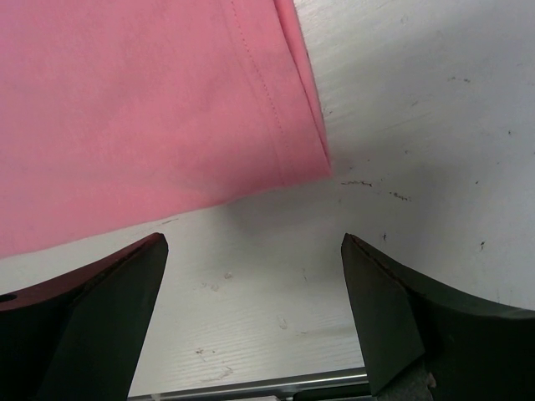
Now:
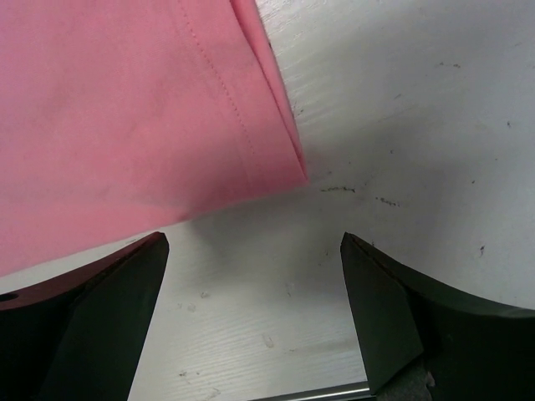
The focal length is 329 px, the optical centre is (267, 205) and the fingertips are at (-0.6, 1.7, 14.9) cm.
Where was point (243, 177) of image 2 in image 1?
[276, 168]
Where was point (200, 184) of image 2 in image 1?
[237, 172]
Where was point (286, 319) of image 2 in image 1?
[300, 302]
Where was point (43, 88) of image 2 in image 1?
[107, 81]
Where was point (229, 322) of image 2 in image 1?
[247, 303]
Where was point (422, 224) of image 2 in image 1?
[430, 218]
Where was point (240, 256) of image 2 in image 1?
[265, 241]
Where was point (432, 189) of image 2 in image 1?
[440, 187]
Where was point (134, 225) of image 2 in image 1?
[174, 207]
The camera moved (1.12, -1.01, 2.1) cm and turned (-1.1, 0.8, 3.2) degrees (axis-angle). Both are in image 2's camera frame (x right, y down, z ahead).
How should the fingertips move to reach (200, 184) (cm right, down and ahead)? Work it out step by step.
Match in image 1: (237, 172)
Lens distortion: small
Corrected for the turn = (237, 172) rotated by (1.1, -0.8, -3.2) degrees = (230, 167)
Shift in x = 230 − 200 = 30 px
Pixels from centre = 230 − 267 = -37 px
Depth = (focal length × move right − pixels from centre × move ahead) ÷ shift = (329 × 1.12 − (-37) × 2.1) ÷ 30 = (368.48 − (-77.7)) ÷ 30 = 446.18 ÷ 30 = 14.9 cm
Right of the camera = (x − centre x) × depth ÷ focal length = (200 − 267) × 14.9 ÷ 329 = -3.0 cm
Down from the camera = (y − centre y) × depth ÷ focal length = (184 − 205) × 14.9 ÷ 329 = -1.0 cm
Offset = (right, down, depth) − fingertips = (-3.0, -1.0, 14.9) − (-0.6, 1.7, 14.9) = (-2.4, -2.7, 0.0) cm
Is that point where the fingertips would close? no
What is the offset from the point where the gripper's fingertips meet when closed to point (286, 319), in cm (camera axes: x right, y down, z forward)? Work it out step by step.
Match in image 1: (300, 302)
Lens distortion: small
Corrected for the turn = (300, 302) rotated by (1.1, -0.8, -3.2) degrees = (300, 293)
Shift in y = 293 − 319 = -26 px
Pixels from centre = 293 − 205 = 88 px
Depth = (focal length × move down − pixels from centre × move ahead) ÷ shift = (329 × (-1.01) − 88 × 2.1) ÷ (-26) = (-332.29 − 184.8) ÷ (-26) = -517.09 ÷ (-26) = 19.9 cm
Right of the camera = (x − centre x) × depth ÷ focal length = (286 − 267) × 19.9 ÷ 329 = 1.1 cm
Down from the camera = (y − centre y) × depth ÷ focal length = (319 − 205) × 19.9 ÷ 329 = 6.9 cm
Offset = (right, down, depth) − fingertips = (1.1, 6.9, 19.9) − (-0.6, 1.7, 14.9) = (1.7, 5.2, 5.0) cm
Is that point where the fingertips would close? no
